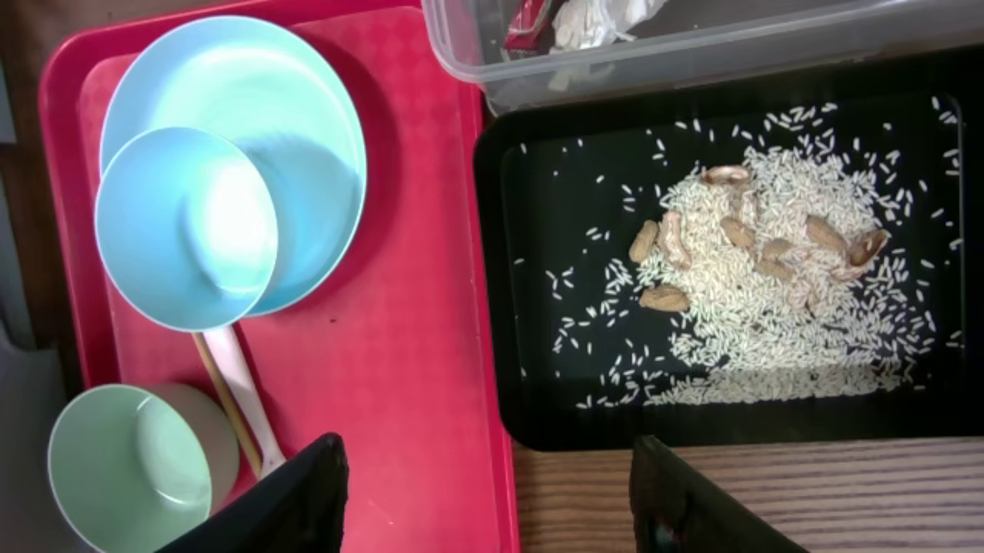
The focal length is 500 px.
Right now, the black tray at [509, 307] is eight inches from the gripper tips.
